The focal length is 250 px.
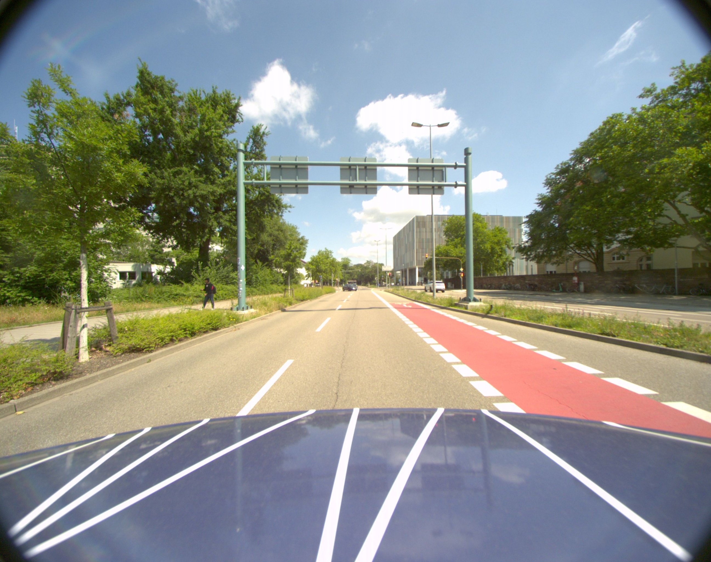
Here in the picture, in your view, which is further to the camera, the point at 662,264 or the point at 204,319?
the point at 662,264

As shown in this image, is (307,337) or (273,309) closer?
(307,337)

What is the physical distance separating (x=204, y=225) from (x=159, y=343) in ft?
56.1

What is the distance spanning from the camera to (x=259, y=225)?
90.6 ft

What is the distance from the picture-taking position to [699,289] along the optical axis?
1931 centimetres

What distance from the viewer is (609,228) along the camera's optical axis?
23182 mm

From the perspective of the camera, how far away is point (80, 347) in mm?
4807

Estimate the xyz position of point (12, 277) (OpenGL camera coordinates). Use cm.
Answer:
(-1488, 26, -1079)

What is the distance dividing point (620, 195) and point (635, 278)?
860cm

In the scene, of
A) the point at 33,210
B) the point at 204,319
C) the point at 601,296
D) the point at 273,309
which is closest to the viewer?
the point at 33,210

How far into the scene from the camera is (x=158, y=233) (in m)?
24.3

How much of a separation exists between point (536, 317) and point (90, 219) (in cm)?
1139

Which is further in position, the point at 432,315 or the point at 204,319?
the point at 432,315

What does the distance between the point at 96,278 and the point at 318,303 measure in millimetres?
12584

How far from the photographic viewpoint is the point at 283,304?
14996mm

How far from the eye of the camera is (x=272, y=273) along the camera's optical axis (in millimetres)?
33236

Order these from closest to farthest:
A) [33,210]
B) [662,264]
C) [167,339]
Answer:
1. [33,210]
2. [167,339]
3. [662,264]

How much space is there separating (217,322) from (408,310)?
909 centimetres

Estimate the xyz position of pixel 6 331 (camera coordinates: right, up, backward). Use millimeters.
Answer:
(-11150, -1507, -7941)

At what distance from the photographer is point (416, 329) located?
8303 mm

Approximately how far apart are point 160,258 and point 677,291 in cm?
7061

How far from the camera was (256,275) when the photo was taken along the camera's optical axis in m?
24.5

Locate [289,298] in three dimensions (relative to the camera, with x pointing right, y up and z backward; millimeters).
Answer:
(-4678, -1040, -17394)
